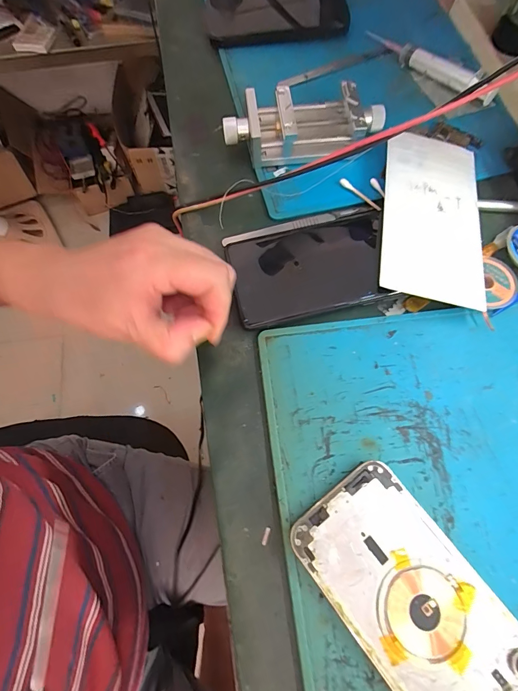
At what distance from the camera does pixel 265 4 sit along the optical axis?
20.61 inches

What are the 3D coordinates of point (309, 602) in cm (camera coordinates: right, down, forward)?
(3.0, 15.2, 21.2)

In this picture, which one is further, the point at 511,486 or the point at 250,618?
the point at 511,486

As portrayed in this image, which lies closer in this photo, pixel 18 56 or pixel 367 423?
pixel 367 423

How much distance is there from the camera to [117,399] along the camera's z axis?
1021mm

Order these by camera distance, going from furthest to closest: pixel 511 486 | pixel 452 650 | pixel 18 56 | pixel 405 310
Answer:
pixel 18 56
pixel 405 310
pixel 511 486
pixel 452 650

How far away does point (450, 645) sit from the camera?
0.20m

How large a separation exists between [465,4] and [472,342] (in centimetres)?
36.2

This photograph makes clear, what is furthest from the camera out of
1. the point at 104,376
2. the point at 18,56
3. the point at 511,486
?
the point at 104,376

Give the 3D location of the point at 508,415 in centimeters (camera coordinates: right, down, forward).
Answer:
(17.3, 4.9, 24.8)

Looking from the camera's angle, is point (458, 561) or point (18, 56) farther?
point (18, 56)

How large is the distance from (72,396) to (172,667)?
2.496 feet

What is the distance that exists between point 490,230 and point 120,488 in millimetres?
463

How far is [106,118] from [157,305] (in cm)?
149.7

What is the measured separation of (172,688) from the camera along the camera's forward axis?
1.452 ft

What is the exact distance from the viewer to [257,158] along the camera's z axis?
312mm

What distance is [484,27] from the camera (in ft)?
1.15

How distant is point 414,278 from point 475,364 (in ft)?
0.25

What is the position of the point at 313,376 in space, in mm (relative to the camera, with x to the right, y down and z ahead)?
(40, 22, 259)

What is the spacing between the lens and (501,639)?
20.0 cm

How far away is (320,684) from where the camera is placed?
0.20 meters

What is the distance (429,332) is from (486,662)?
0.20 m

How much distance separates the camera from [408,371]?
260 millimetres
